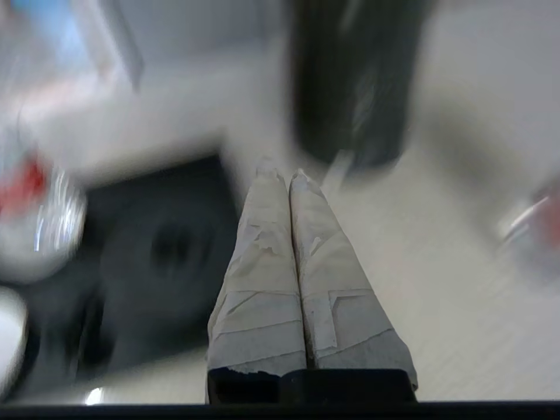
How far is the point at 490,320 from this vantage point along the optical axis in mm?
286

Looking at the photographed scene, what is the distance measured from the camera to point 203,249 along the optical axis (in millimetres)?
333

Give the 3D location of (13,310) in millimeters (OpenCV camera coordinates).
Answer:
(-229, 86, 305)

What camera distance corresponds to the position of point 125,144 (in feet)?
1.53

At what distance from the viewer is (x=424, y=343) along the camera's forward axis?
27.9 cm

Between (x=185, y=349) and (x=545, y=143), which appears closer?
(x=185, y=349)

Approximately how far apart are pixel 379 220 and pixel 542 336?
146mm

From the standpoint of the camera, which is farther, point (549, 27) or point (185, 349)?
point (549, 27)

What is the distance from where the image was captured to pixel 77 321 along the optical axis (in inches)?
11.97

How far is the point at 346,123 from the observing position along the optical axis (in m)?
0.33

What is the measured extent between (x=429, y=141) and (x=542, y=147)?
0.349 ft

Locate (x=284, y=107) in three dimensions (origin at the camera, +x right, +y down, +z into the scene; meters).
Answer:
(0.005, -0.132, 0.483)

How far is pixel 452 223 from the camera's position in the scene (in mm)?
345

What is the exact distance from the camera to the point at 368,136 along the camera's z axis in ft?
1.09

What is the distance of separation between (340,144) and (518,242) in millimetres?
171

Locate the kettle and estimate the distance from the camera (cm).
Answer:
(352, 87), 29.8 cm

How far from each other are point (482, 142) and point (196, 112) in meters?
0.34

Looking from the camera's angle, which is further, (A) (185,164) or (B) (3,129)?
(A) (185,164)
